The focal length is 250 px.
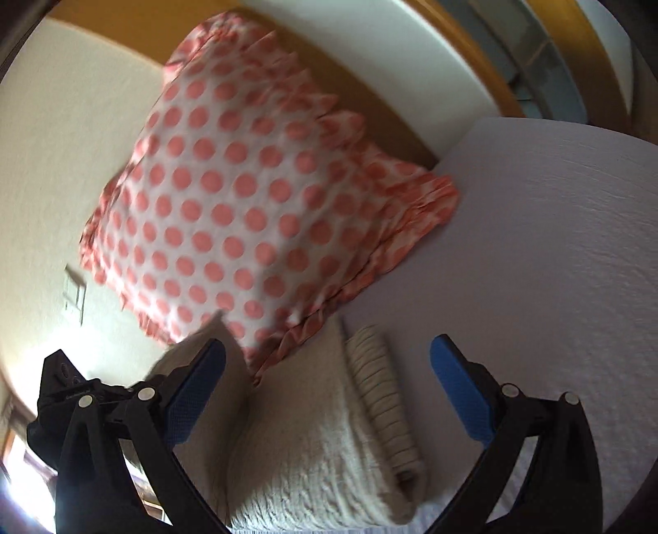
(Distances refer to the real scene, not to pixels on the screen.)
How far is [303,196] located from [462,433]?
0.261 metres

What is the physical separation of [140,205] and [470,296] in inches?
14.74

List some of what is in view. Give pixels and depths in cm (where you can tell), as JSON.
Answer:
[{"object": "wooden headboard", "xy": [376, 113], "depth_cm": 30.1}, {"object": "bedsheet", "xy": [554, 246]}, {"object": "ribbed cuff", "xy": [386, 406], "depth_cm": 14.7}]

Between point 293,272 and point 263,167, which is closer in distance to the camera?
point 263,167

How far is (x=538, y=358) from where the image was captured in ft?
0.333

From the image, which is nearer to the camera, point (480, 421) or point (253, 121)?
point (480, 421)

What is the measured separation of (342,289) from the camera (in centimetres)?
31.2

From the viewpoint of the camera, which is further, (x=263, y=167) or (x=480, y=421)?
(x=263, y=167)

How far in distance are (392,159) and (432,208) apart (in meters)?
0.088

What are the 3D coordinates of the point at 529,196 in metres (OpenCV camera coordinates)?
(0.172, -0.062, 0.162)

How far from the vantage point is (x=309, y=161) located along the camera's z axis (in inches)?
10.29

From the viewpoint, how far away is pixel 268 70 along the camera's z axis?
0.232 metres

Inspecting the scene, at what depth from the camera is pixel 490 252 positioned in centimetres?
17.6

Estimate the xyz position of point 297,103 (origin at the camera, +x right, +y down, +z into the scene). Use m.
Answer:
(-0.037, -0.191, 0.247)

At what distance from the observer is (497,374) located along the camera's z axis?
11.8 centimetres

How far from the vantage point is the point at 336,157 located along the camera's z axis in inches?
10.66

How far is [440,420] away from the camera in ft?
0.430

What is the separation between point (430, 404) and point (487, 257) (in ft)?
0.395
